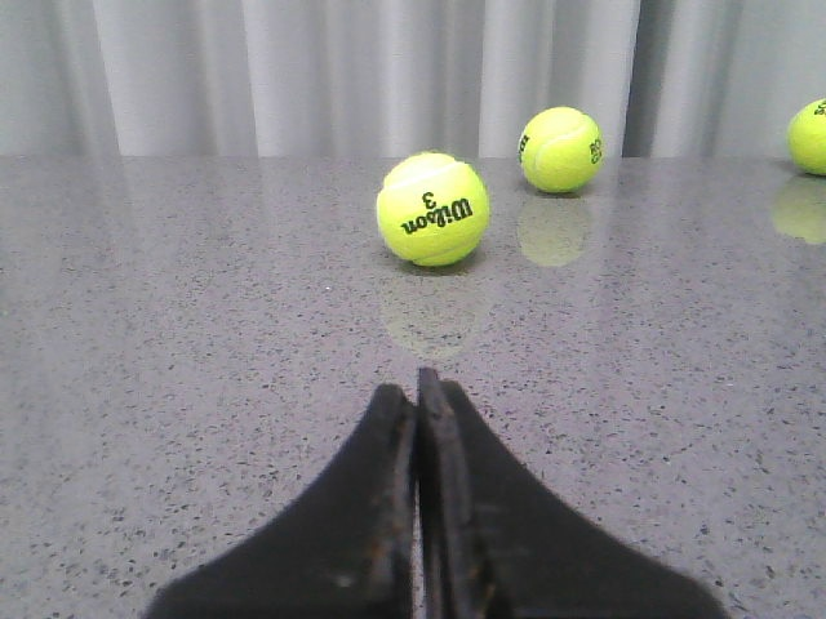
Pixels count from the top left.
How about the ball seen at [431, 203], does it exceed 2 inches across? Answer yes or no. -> Yes
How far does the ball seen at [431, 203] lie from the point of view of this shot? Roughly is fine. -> About 14 inches
